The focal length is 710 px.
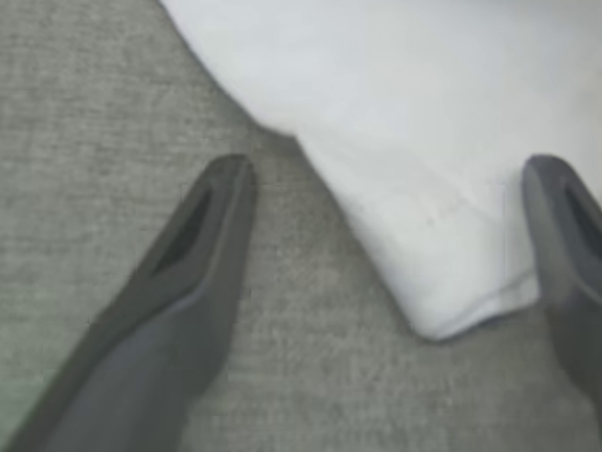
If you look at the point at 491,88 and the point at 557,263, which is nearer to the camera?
the point at 557,263

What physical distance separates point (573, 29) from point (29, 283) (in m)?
0.09

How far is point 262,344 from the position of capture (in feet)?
0.31

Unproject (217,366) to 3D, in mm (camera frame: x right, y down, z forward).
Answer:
(-9, 16, 89)

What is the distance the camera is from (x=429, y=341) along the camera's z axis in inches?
3.68

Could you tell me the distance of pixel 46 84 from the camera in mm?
112

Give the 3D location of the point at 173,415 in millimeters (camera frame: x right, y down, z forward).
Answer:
(-13, 19, 79)

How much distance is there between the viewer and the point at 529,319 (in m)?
0.10

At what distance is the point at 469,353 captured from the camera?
9.3cm

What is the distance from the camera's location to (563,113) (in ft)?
0.35

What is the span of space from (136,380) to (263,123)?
0.153ft

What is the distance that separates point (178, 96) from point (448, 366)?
0.06 m

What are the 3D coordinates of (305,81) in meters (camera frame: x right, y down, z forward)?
(0.001, -0.023, 0.112)

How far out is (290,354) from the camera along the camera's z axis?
94 mm

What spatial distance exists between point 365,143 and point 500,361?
0.04 metres

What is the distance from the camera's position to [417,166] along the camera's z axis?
0.344 feet

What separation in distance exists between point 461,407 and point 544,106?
4.9cm

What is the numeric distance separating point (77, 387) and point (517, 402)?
5.2cm

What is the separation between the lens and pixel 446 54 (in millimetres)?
113
